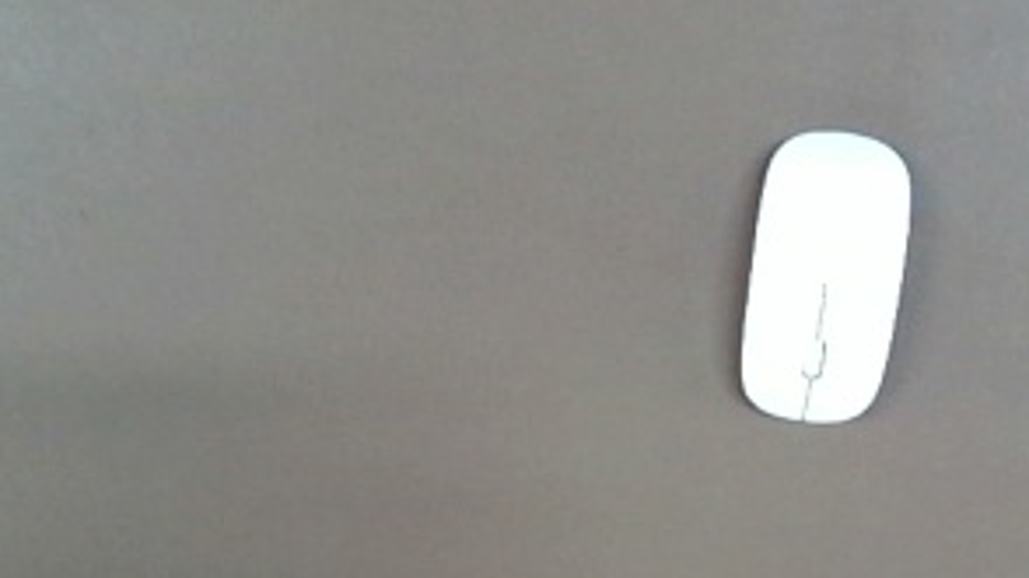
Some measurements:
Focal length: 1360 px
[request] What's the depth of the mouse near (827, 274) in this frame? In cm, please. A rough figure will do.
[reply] 52 centimetres.
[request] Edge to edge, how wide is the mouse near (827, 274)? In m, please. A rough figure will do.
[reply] I'd put it at 0.06 metres.
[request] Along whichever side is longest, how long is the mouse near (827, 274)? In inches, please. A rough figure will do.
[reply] It comes to about 4 inches.
